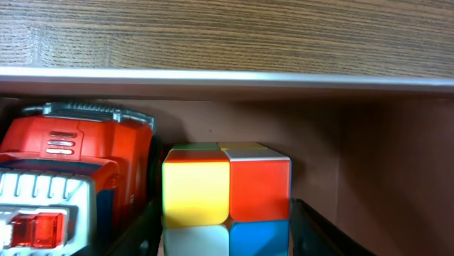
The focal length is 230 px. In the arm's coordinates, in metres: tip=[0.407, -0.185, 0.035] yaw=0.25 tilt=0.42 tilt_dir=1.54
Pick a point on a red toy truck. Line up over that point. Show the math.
Red toy truck: pixel (74, 148)
Where the gripper would land: (224, 210)
Gap right in the picture ~ -0.055 m
Gap up in the picture ~ 0.027 m
Picture right, in the arm's axes = (cos(yaw), sin(yaw)) = (cos(0.25), sin(0.25)) = (0.969, 0.247)
Picture up, in the arm's axes = (-sin(yaw), cos(yaw)) = (-0.247, 0.969)
Move = gap right * picture right + gap up * picture up = -0.055 * (0.969, 0.247) + 0.027 * (-0.247, 0.969) = (-0.060, 0.013) m
Goal = tip + move = (0.407, -0.185) + (-0.060, 0.013) = (0.347, -0.172) m
Length of the move = sqrt((-0.060)**2 + 0.013**2) = 0.061 m
Lined up to begin with (within 0.02 m)? 0.061 >= 0.02, so no
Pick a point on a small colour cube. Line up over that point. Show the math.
Small colour cube: pixel (196, 169)
Where the gripper would land: (224, 210)
Gap right in the picture ~ -0.012 m
Gap up in the picture ~ 0.019 m
Picture right, in the arm's axes = (cos(yaw), sin(yaw)) = (cos(0.25), sin(0.25)) = (0.969, 0.247)
Picture up, in the arm's axes = (-sin(yaw), cos(yaw)) = (-0.247, 0.969)
Move = gap right * picture right + gap up * picture up = -0.012 * (0.969, 0.247) + 0.019 * (-0.247, 0.969) = (-0.016, 0.015) m
Goal = tip + move = (0.407, -0.185) + (-0.016, 0.015) = (0.391, -0.170) m
Length of the move = sqrt((-0.016)**2 + 0.015**2) = 0.022 m
Lined up to begin with (within 0.02 m)? 0.022 >= 0.02, so no
